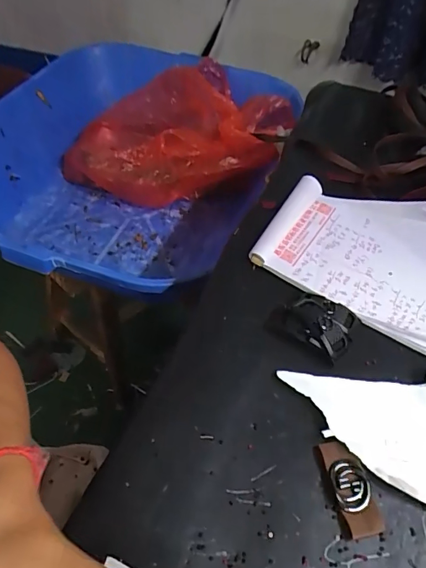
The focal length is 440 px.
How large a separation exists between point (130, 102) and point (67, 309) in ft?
1.708

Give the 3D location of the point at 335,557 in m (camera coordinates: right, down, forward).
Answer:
(0.081, 0.181, 0.294)

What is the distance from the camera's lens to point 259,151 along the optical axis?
0.725m

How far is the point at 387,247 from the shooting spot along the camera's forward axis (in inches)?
17.75

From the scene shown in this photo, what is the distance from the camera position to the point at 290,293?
0.421m

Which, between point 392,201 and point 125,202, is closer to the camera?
point 392,201

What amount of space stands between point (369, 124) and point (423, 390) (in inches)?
15.29

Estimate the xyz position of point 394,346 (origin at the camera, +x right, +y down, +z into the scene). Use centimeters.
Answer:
(16.0, 5.5, 39.3)

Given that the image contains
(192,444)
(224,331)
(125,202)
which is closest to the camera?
(192,444)

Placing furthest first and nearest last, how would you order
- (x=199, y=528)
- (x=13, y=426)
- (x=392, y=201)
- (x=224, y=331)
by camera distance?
(x=392, y=201) → (x=224, y=331) → (x=199, y=528) → (x=13, y=426)

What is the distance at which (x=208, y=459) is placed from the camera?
12.86 inches

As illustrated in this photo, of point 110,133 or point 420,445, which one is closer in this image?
point 420,445

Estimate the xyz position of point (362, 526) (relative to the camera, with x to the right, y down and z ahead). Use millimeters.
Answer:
(101, 164, 301)

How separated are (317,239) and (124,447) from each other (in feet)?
0.899

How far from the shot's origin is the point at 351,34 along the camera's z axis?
118.8 centimetres

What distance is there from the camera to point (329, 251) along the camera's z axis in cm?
45.3

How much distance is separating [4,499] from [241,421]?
0.191 meters

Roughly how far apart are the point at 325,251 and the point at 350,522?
0.247 metres

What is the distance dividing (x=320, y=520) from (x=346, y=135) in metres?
0.481

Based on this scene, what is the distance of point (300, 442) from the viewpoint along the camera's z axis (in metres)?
0.338

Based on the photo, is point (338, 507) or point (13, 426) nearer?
point (13, 426)

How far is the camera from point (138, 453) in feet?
1.070

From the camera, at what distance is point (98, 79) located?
1.054 metres
